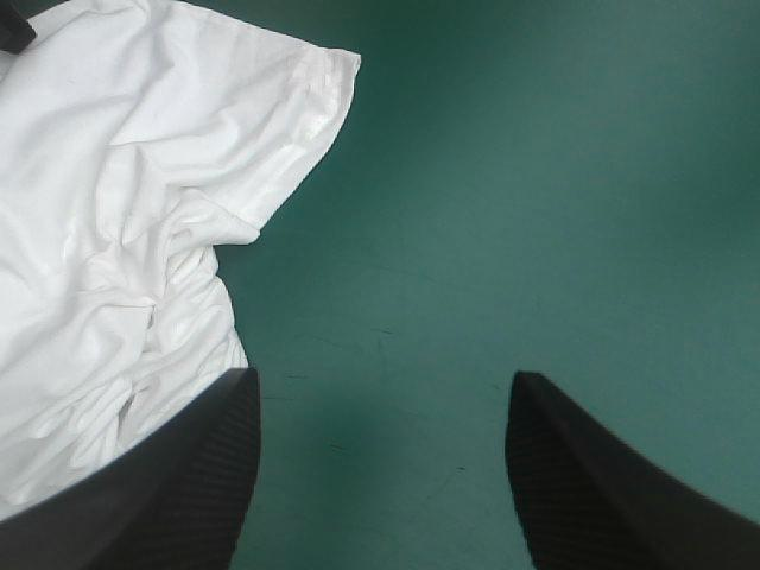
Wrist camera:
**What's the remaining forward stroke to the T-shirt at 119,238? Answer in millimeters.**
approx. 237 millimeters

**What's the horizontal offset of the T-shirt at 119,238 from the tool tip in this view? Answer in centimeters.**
left 16.0 centimeters

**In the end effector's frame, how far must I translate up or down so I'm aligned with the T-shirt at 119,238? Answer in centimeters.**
down 4.3 centimeters

